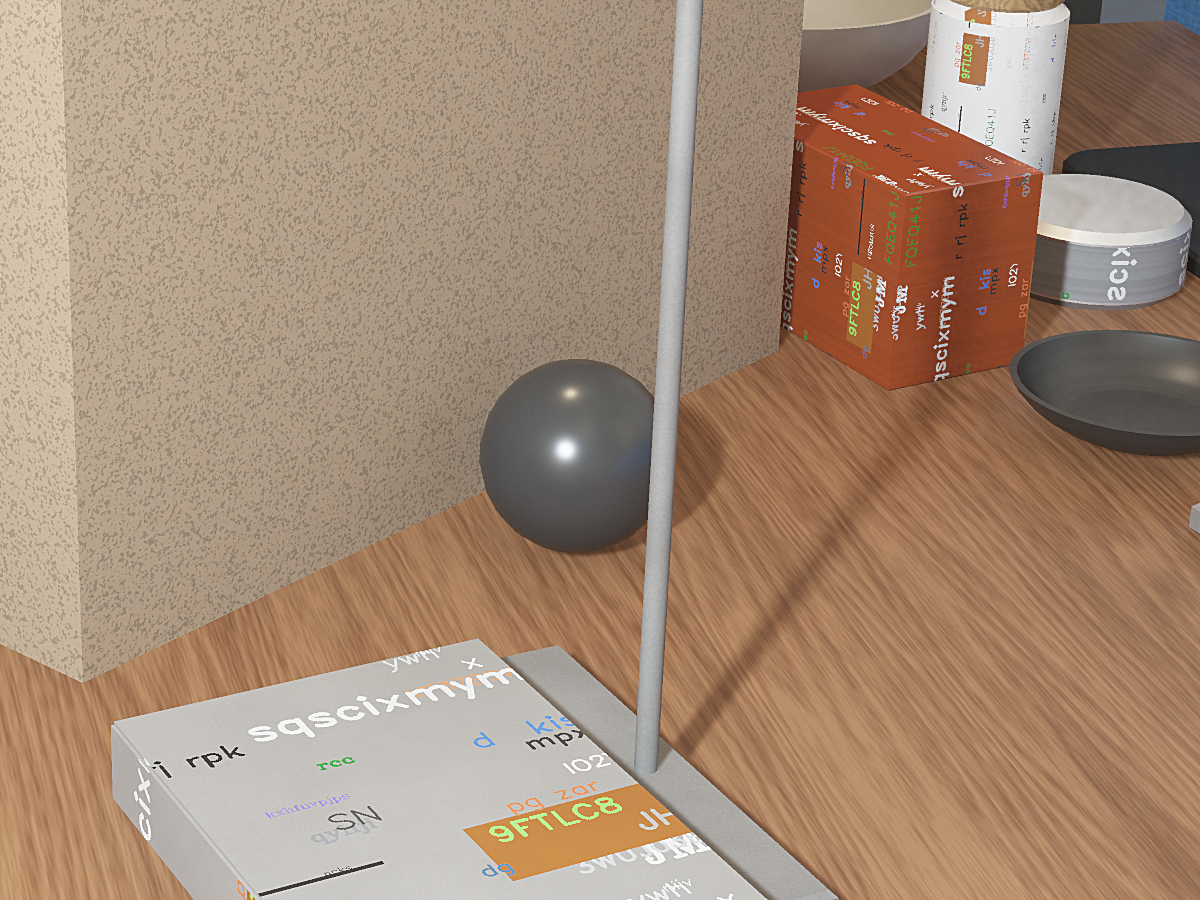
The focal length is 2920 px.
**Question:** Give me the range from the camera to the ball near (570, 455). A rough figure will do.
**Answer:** 971 mm

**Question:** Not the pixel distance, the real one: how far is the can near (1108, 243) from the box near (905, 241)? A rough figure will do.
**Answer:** 140 mm

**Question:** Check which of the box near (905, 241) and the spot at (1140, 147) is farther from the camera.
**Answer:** The spot at (1140, 147)

